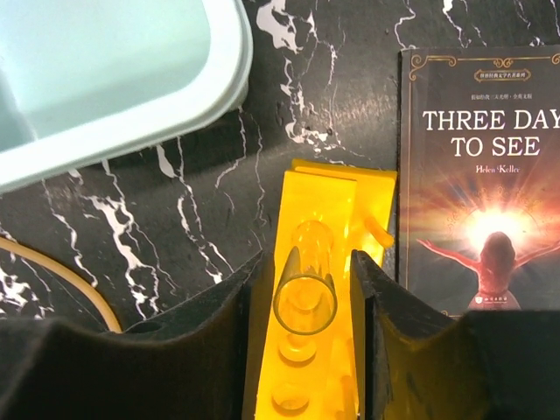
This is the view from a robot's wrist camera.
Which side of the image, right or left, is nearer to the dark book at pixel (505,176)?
right
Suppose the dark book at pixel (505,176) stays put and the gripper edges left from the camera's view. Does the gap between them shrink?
no
